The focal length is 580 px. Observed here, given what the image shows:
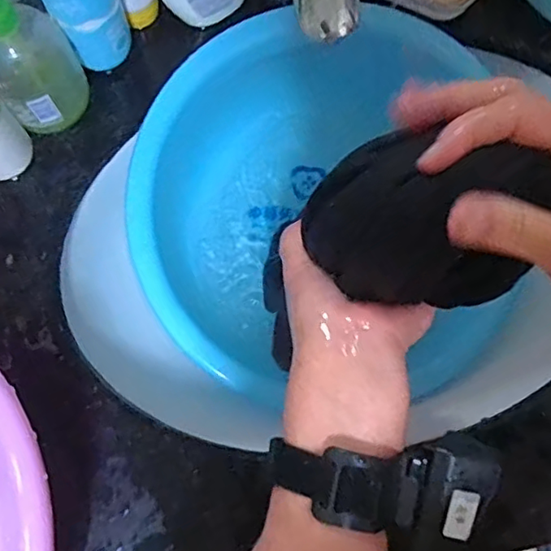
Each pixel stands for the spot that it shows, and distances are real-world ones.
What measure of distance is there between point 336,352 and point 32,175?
31.8 cm

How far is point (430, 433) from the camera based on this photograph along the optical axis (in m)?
0.460

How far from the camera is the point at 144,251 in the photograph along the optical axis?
0.474m

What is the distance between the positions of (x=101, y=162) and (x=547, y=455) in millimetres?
423

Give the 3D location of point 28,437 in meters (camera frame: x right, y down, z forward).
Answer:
(-0.146, 0.096, 0.332)

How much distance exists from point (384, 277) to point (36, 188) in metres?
0.317

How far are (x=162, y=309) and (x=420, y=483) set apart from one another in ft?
0.872

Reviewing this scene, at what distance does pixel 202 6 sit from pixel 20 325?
0.977 feet

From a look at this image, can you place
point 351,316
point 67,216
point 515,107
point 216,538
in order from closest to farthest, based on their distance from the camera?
point 515,107
point 351,316
point 216,538
point 67,216

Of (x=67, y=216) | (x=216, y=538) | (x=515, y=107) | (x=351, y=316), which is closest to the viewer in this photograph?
(x=515, y=107)

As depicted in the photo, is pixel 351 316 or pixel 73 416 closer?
pixel 351 316

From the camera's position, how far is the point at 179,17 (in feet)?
1.647

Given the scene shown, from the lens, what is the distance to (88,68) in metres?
0.492

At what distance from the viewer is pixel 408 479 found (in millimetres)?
279

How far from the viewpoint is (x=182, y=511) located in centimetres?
41.6

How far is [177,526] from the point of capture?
0.413 m

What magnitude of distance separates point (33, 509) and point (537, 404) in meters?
0.359

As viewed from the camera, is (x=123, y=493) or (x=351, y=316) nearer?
(x=351, y=316)

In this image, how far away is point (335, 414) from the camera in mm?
279

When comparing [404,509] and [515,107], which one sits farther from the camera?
[404,509]

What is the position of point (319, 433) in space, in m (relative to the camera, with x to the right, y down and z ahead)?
(0.021, 0.076, 0.276)

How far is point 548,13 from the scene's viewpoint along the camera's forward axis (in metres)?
0.507

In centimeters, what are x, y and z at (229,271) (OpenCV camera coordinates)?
(-4.4, -0.3, 55.5)
